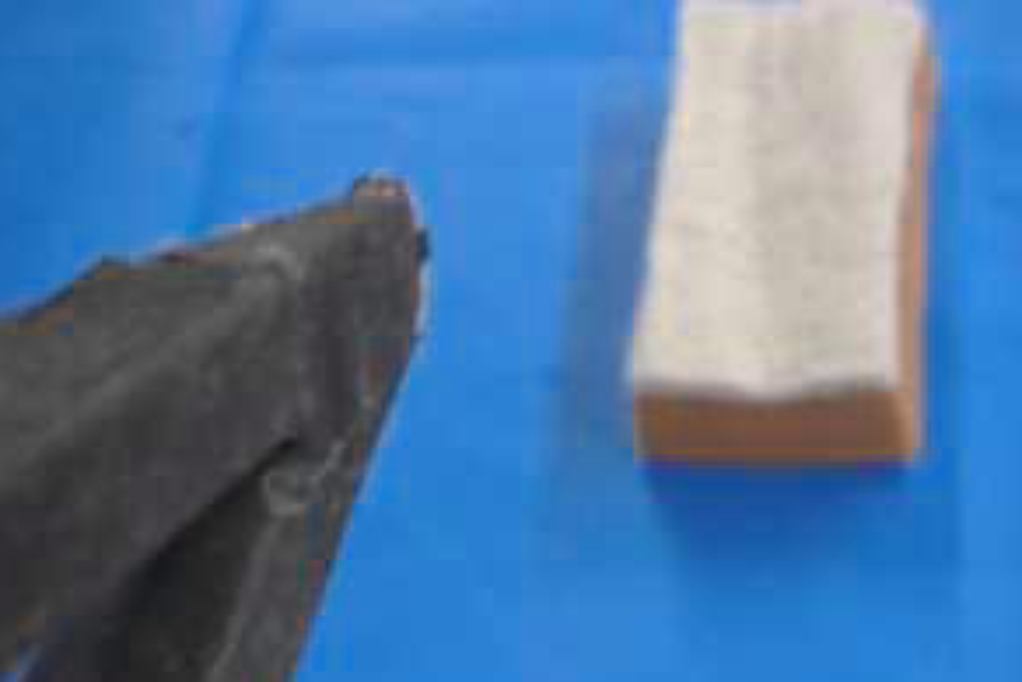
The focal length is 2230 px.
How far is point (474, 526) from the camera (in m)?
0.449
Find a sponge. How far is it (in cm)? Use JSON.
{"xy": [782, 225], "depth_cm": 45.5}
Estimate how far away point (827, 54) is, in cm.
48.1
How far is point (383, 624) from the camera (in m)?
0.437
